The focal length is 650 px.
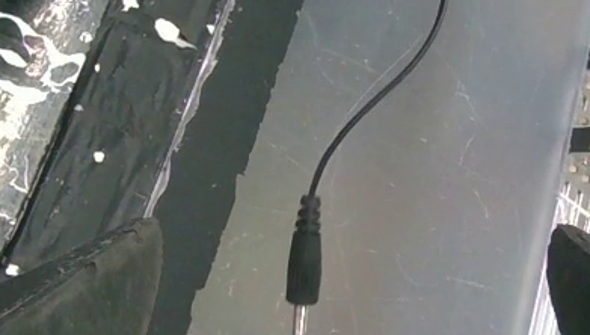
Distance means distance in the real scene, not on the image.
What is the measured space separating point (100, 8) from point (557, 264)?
0.33 m

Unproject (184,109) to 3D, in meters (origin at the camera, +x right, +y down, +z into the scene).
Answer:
(-0.070, -0.037, 0.429)

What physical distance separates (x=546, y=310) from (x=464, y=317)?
14.6 centimetres

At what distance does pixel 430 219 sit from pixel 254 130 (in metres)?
0.20

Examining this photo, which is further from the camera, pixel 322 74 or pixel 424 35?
pixel 424 35

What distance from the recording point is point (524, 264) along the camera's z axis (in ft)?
2.17

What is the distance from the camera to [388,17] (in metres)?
0.54

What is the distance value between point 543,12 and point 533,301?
1.018 feet

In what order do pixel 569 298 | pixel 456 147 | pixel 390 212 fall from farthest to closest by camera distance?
1. pixel 456 147
2. pixel 390 212
3. pixel 569 298

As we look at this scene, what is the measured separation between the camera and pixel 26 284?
10.6 centimetres

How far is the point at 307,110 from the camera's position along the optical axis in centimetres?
48.8

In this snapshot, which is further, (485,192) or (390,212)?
(485,192)

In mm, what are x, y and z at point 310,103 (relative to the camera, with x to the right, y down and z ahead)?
(12, -48, 489)

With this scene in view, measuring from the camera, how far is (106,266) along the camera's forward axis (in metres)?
0.12

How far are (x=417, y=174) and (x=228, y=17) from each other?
0.22 meters

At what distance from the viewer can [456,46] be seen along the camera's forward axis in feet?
1.95

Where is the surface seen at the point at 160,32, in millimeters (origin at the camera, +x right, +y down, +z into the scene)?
(-83, -85, 420)

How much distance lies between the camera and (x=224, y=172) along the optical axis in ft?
1.46

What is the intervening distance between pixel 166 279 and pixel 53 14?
17.1 centimetres

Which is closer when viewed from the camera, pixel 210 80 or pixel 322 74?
pixel 210 80

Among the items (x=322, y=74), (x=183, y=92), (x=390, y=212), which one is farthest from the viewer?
(x=390, y=212)

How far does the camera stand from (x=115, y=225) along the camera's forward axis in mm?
403

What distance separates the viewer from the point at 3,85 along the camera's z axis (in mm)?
366
